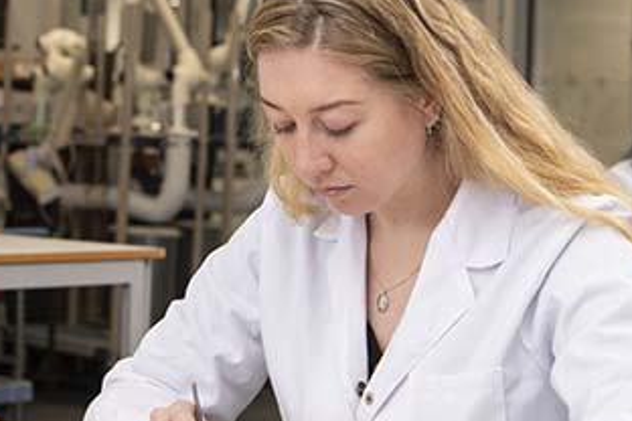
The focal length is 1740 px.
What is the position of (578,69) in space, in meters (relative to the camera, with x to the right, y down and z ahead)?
(1.17, -0.63, 7.70)

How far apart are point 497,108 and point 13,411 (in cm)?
432

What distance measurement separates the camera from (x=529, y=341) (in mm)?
1706

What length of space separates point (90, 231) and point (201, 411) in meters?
5.90

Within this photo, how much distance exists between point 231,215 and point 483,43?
5.71 metres

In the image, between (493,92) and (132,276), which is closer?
(493,92)

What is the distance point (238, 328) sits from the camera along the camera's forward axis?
1.95m

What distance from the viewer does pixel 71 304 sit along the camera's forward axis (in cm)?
761

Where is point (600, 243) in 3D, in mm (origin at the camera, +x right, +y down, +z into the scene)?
(276, 32, 1679)

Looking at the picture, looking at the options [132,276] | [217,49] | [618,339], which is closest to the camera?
[618,339]

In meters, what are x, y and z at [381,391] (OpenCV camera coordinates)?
(0.07, 0.18, 1.72)

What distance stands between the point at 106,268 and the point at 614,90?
3.73m

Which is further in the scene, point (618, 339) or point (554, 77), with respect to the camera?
point (554, 77)

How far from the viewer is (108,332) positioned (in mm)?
7276

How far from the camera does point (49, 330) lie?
7376 mm

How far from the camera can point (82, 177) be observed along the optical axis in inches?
302

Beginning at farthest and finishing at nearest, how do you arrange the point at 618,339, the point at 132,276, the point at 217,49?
the point at 217,49 → the point at 132,276 → the point at 618,339

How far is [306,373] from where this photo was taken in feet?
5.94

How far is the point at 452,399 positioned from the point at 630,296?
21cm

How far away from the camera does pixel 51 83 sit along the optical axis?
787cm

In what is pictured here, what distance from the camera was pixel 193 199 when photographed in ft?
25.1

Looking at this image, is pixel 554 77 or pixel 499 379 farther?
pixel 554 77

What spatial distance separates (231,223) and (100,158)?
0.66 metres
